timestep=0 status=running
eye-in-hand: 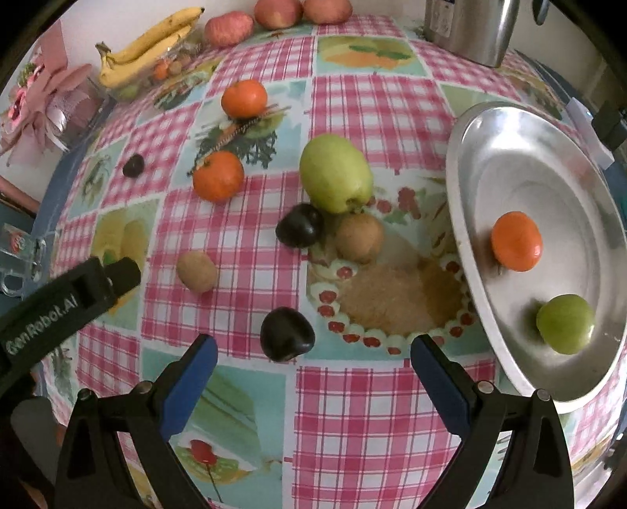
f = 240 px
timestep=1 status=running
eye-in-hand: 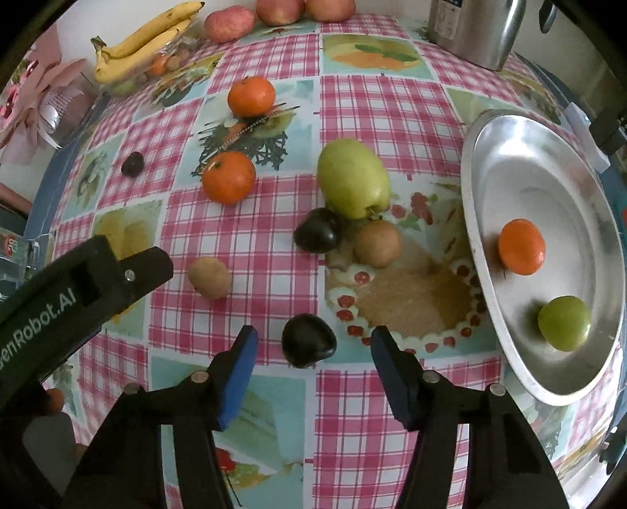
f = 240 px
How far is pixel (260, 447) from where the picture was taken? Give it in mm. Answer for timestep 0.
Approximately 115 millimetres.
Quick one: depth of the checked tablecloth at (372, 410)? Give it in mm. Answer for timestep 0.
115 millimetres.
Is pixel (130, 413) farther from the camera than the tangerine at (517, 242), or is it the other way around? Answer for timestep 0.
That would be the tangerine at (517, 242).
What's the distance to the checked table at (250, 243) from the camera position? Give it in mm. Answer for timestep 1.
About 150 millimetres.
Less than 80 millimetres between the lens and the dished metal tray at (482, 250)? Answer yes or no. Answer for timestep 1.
no
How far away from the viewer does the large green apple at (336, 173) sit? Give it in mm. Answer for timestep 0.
114 millimetres, roughly.
